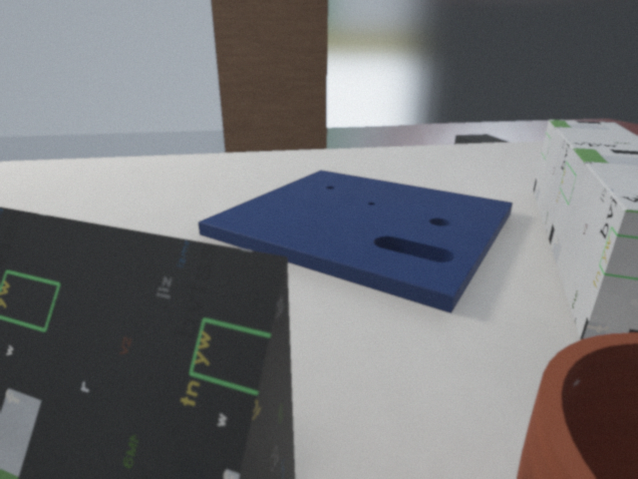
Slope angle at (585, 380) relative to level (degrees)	89 degrees
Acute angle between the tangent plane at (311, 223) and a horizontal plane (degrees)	0 degrees
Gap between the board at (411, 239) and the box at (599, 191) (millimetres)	23 mm
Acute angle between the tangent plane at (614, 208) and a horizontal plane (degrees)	89 degrees
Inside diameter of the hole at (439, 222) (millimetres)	15 mm
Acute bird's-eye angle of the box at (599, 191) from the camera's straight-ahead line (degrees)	20 degrees
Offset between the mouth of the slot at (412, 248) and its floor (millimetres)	10 mm
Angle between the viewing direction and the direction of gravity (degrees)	65 degrees
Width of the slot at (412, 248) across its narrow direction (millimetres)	20 mm
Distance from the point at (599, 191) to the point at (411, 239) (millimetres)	107 mm
